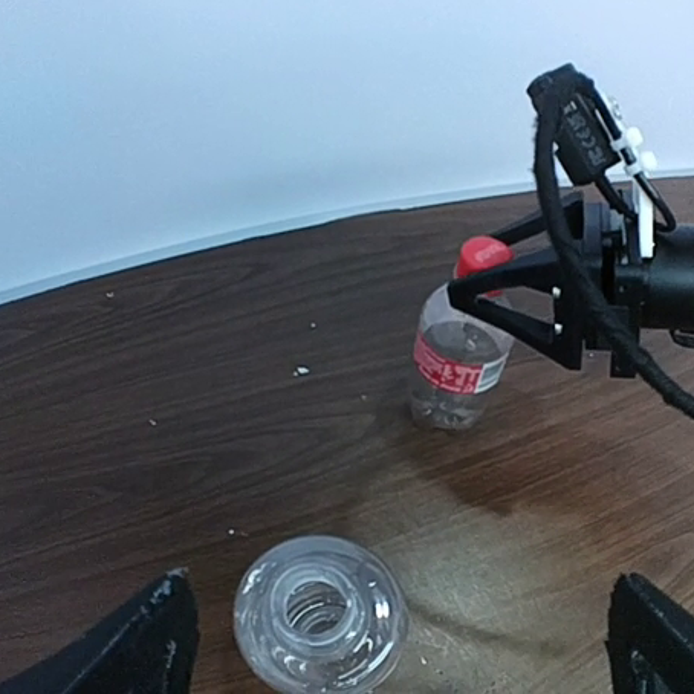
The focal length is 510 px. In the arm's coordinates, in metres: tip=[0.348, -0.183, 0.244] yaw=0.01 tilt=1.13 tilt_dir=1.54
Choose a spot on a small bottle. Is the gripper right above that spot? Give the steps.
Small bottle: at (320, 613)
Going straight down, the gripper lands at: (379, 652)
Gap right in the image ≈ -0.022 m
Gap up in the image ≈ 0.011 m
Image right, in the arm's axes = (cos(yaw), sin(yaw)) = (cos(0.01), sin(0.01)) = (1.000, 0.010)
Image up, in the arm's axes = (-sin(yaw), cos(yaw)) = (-0.010, 1.000)
Move = gap right × image right + gap up × image up = -0.022 × (1.000, 0.010) + 0.011 × (-0.010, 1.000) = (-0.022, 0.011) m
Goal = tip + move = (0.348, -0.183) + (-0.022, 0.011) = (0.326, -0.172) m
Length of the move = √((-0.022)² + 0.011²) = 0.025 m
Lined up (within 0.02 m)? 0.025 ≥ 0.02, so no
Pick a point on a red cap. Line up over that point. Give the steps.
Red cap: at (480, 254)
Going straight down, the gripper lands at: (379, 652)
Gap right in the image ≈ 0.049 m
Gap up in the image ≈ 0.196 m
Image right, in the arm's axes = (cos(yaw), sin(yaw)) = (cos(0.01), sin(0.01)) = (1.000, 0.010)
Image up, in the arm's axes = (-sin(yaw), cos(yaw)) = (-0.010, 1.000)
Move = gap right × image right + gap up × image up = 0.049 × (1.000, 0.010) + 0.196 × (-0.010, 1.000) = (0.047, 0.196) m
Goal = tip + move = (0.348, -0.183) + (0.047, 0.196) = (0.395, 0.013) m
Length of the move = √(0.047² + 0.196²) = 0.202 m
Lined up to begin with (within 0.02 m)? 0.202 ≥ 0.02, so no
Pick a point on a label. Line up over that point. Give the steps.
Label: at (453, 376)
Going straight down, the gripper lands at: (379, 652)
Gap right in the image ≈ 0.045 m
Gap up in the image ≈ 0.170 m
Image right, in the arm's axes = (cos(yaw), sin(yaw)) = (cos(0.01), sin(0.01)) = (1.000, 0.010)
Image up, in the arm's axes = (-sin(yaw), cos(yaw)) = (-0.010, 1.000)
Move = gap right × image right + gap up × image up = 0.045 × (1.000, 0.010) + 0.170 × (-0.010, 1.000) = (0.043, 0.170) m
Goal = tip + move = (0.348, -0.183) + (0.043, 0.170) = (0.391, -0.013) m
Length of the move = √(0.043² + 0.170²) = 0.175 m
Lined up to begin with (within 0.02 m)? 0.175 ≥ 0.02, so no
